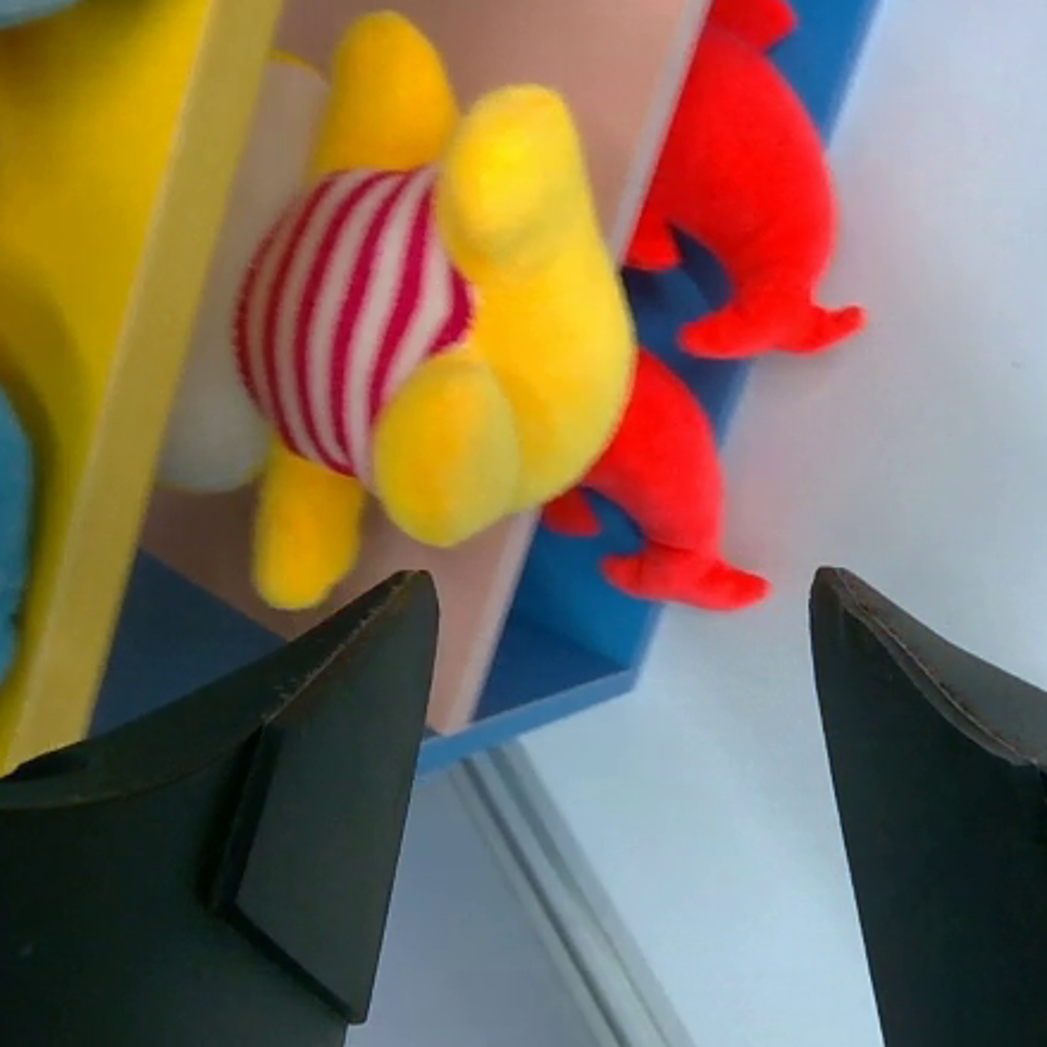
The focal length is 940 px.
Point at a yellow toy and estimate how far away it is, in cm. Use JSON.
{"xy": [435, 325], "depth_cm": 20.7}
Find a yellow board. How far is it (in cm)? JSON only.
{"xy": [36, 170], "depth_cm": 15.8}
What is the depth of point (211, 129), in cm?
14.7
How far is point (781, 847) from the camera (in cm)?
37.5
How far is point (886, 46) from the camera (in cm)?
36.6
